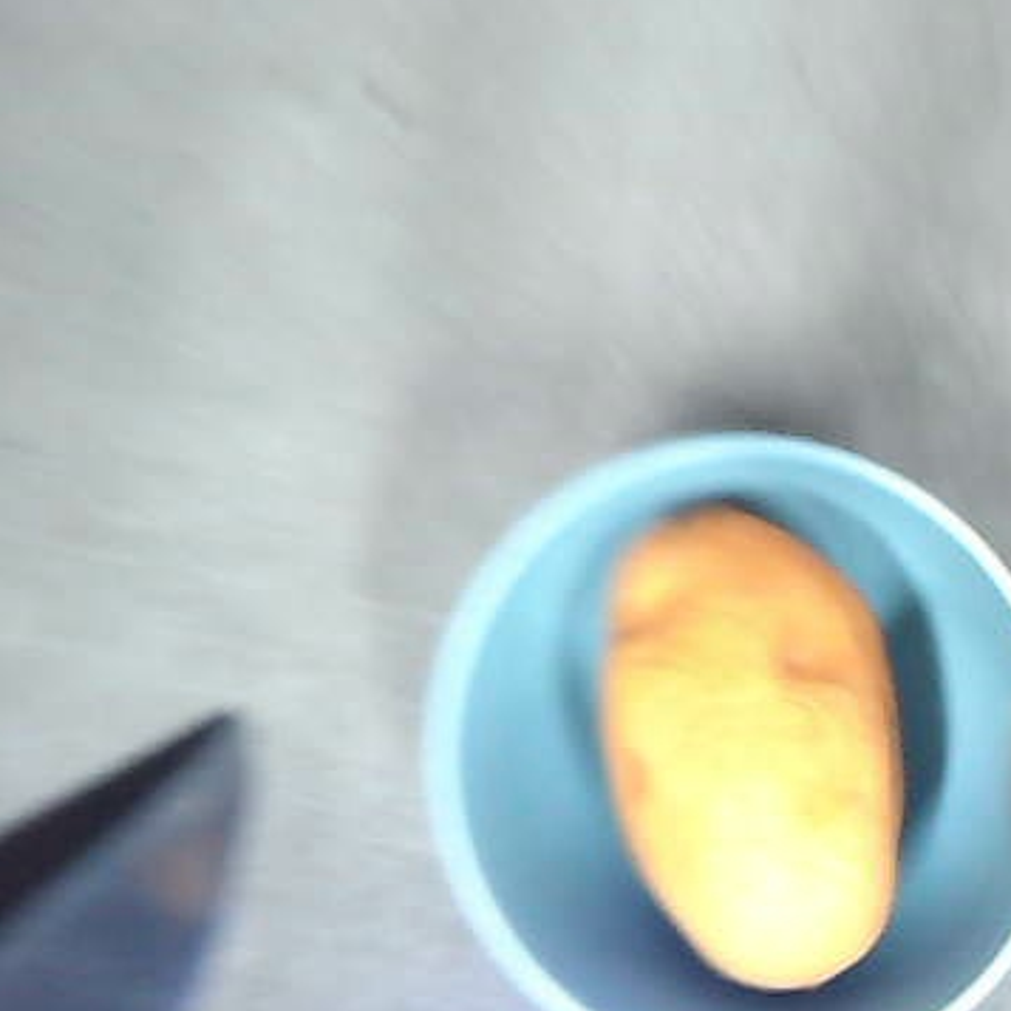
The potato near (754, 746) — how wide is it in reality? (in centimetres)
~5.9 centimetres
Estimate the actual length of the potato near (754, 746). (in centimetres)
~9.1 centimetres
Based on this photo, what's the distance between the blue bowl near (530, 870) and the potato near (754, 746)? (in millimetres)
~58 millimetres
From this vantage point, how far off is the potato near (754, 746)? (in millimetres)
~235 millimetres
